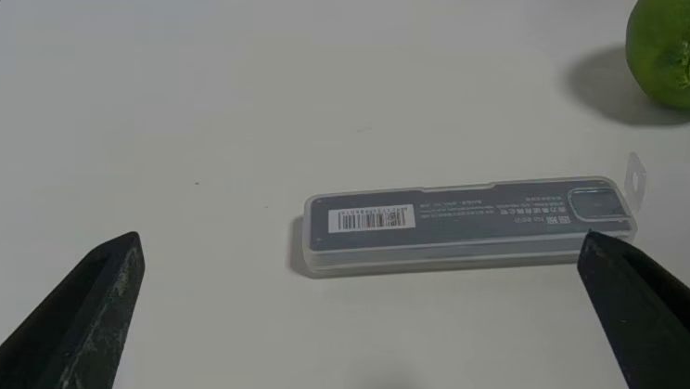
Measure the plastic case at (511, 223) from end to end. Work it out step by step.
True size ≈ 12.3 cm
Edge pixels: (303, 237), (631, 215)
Apparent size = sqrt((631 - 303)^2 + (237 - 215)^2) = 329 px
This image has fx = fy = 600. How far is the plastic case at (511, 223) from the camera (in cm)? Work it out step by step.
Depth = focal length * true size / apparent size = 600 * 12.3 / 329 = 22.4 cm
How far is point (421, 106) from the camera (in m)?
0.314
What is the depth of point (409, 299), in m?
0.226
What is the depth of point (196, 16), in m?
0.424
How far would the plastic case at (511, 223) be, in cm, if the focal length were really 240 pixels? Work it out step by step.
Depth = focal length * true size / apparent size = 240 * 12.3 / 329 = 9.0 cm
